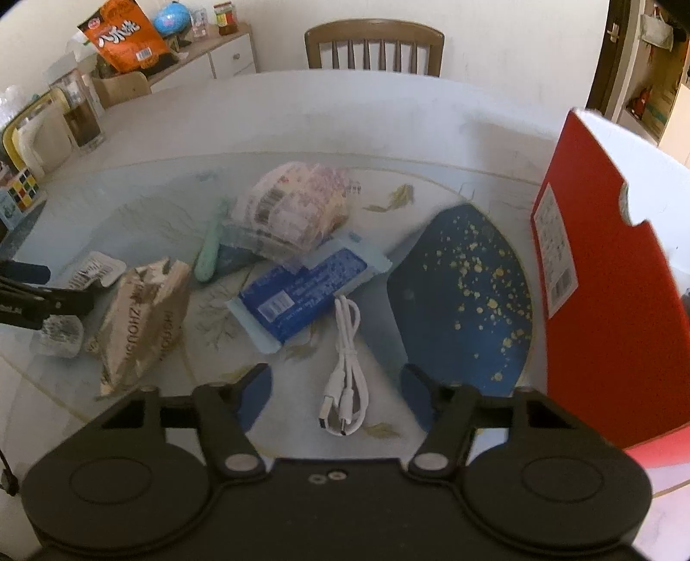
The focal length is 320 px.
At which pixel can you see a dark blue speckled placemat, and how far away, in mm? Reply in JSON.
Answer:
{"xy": [466, 294], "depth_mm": 199}

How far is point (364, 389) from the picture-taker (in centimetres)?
16.6

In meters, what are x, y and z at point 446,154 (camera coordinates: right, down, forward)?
(0.112, -0.143, 0.293)

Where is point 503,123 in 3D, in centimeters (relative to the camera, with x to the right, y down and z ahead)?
(22.0, -22.8, 34.2)

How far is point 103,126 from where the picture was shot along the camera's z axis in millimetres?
474

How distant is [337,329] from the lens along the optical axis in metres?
0.191

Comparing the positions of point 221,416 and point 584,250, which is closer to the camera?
point 221,416

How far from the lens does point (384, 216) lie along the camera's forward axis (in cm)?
24.3

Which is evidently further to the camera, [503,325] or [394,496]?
[503,325]

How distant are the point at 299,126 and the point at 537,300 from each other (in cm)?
31.0

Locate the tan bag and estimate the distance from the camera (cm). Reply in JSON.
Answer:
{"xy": [142, 319], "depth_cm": 15.1}

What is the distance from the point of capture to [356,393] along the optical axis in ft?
0.548

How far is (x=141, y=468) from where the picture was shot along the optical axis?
47 millimetres

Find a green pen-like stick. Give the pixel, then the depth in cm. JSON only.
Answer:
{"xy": [209, 246], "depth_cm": 23.1}

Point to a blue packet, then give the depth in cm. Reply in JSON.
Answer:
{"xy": [301, 294], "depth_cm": 18.8}

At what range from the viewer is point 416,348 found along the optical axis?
181 mm

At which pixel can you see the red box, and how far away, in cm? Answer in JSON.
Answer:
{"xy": [604, 276], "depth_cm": 11.8}

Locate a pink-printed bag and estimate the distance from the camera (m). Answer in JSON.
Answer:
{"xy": [298, 207], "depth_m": 0.193}

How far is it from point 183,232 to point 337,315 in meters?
0.163

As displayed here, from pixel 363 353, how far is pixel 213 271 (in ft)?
0.391

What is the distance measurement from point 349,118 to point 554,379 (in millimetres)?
342

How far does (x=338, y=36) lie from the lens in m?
0.786
